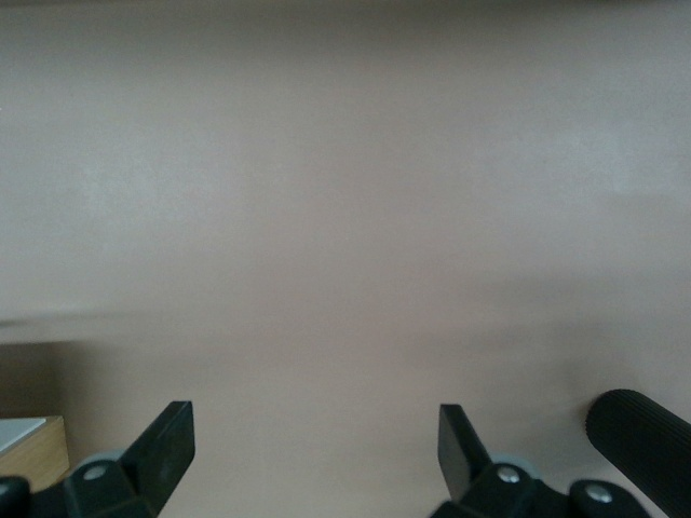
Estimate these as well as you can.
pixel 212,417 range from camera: 56 cm
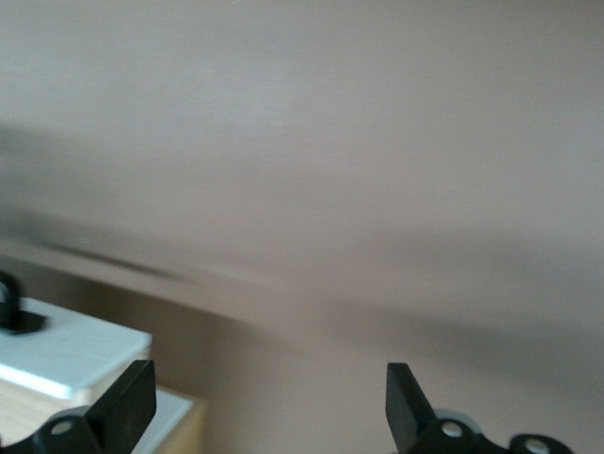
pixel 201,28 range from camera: 36 cm
